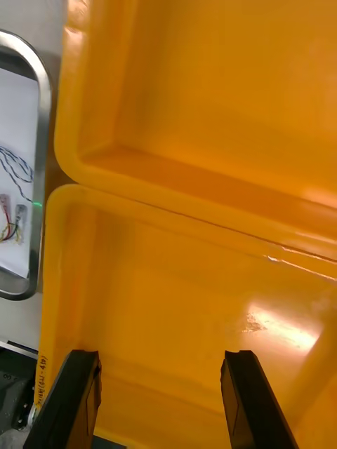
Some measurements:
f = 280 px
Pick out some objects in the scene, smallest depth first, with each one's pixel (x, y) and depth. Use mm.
- metal tray: [16, 55]; 214 mm
- yellow plastic bin: [220, 112]; 222 mm
- white paper: [19, 95]; 237 mm
- yellow plastic bin: [161, 295]; 305 mm

